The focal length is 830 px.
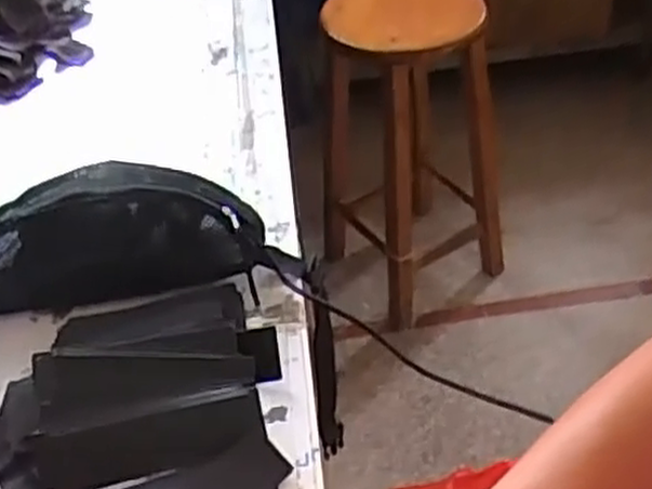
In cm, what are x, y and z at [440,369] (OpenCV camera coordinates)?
(22.7, 24.7, 162.9)

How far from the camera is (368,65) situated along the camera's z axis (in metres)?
1.966

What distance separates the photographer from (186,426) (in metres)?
0.630

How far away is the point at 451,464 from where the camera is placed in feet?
4.846

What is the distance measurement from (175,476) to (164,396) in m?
0.060

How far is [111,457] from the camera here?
62.4 centimetres

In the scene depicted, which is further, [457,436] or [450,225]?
[450,225]

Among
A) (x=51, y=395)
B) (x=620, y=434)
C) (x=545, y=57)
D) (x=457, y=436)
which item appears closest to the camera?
(x=620, y=434)

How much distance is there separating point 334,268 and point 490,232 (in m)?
0.344

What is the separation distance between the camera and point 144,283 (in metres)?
0.776

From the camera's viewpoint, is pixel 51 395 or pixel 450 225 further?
pixel 450 225

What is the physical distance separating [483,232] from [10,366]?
1179mm

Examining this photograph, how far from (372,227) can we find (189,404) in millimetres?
1108

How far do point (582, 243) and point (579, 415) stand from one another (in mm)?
1467

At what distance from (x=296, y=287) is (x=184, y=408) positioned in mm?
173

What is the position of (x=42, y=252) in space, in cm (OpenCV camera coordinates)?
(-24.7, 0.7, 74.9)

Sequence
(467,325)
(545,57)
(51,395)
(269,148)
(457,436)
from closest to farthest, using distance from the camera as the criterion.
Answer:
(51,395) → (269,148) → (457,436) → (467,325) → (545,57)

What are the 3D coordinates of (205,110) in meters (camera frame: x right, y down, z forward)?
(-0.156, -0.174, 1.108)

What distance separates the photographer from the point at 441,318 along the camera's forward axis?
69.59 inches

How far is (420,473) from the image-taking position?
4.767 ft

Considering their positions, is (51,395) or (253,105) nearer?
(51,395)

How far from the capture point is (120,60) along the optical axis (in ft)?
3.690

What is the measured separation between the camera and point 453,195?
1818 millimetres
